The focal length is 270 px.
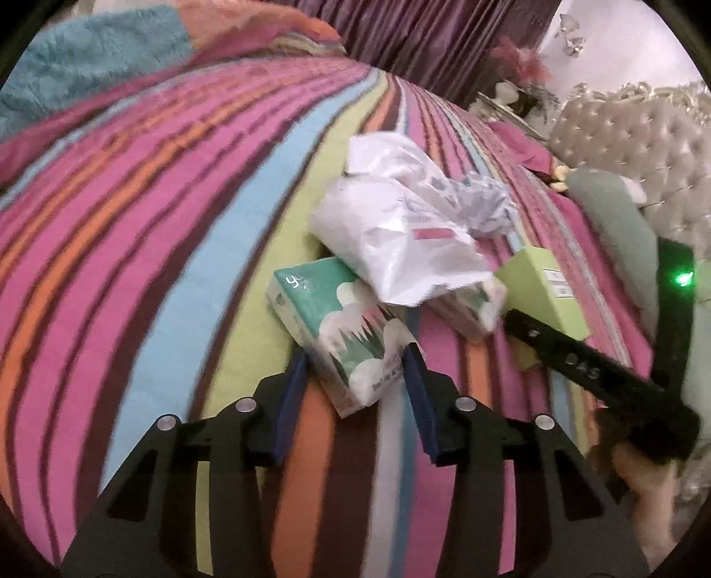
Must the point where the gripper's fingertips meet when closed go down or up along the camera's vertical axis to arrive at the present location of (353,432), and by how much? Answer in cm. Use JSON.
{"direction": "down", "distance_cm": 2.9}

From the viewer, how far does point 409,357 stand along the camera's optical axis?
0.109 m

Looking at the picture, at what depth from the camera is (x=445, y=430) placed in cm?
6.8

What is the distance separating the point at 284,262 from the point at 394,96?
2.095ft

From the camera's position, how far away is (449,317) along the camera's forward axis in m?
0.165

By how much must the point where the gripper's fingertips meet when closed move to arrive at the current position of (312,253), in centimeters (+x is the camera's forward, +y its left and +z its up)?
(3.2, 2.5, 5.7)

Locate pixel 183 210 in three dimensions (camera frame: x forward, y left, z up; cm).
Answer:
(14.4, 10.9, 5.0)

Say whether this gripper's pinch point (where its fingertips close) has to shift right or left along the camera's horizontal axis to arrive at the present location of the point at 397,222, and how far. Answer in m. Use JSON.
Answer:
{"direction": "right", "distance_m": 0.019}

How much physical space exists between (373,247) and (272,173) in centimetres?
12.8

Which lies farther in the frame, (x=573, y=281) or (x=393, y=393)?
(x=573, y=281)

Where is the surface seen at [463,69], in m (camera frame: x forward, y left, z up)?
(1.696, -0.956, 1.950)

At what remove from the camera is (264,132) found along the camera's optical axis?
229 mm

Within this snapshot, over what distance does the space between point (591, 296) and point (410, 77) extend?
2444mm

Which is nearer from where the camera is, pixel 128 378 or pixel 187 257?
pixel 128 378

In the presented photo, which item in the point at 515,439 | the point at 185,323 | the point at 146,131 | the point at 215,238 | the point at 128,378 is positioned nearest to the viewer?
the point at 515,439

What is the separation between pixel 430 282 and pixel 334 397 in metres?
0.065

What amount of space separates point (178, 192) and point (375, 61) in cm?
255.0

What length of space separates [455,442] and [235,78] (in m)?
0.508

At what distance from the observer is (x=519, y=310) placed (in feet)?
0.561

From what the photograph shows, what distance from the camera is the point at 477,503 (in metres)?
0.040

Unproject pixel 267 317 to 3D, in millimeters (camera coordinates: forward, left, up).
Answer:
(129, 43, -13)

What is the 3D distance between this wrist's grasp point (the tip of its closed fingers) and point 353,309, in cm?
2.9

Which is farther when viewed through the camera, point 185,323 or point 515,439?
point 185,323

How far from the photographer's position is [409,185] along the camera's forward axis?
0.505 feet

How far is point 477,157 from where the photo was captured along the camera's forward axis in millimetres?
463

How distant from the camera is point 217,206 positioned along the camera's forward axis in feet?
0.511

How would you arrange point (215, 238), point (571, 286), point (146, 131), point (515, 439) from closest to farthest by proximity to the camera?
point (515, 439) < point (215, 238) < point (146, 131) < point (571, 286)
